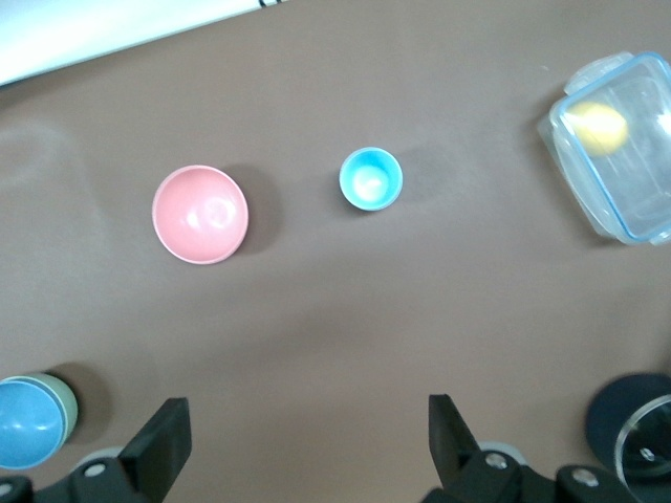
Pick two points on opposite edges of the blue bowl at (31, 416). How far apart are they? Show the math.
Actual size ≈ 12.1 cm
Edge pixels: (32, 384), (32, 466)
Size in the image = 466 − 384 = 82 px
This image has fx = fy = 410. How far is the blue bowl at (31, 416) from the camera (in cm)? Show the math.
Depth = focal length × actual size ÷ size in the image = 410 × 12.1 ÷ 82 = 60.5 cm
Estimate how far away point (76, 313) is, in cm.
64.1
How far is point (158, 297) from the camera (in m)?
0.626
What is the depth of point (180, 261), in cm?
61.8
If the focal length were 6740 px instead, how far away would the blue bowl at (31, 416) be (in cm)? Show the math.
Depth = focal length × actual size ÷ size in the image = 6740 × 12.1 ÷ 82 = 994.6 cm
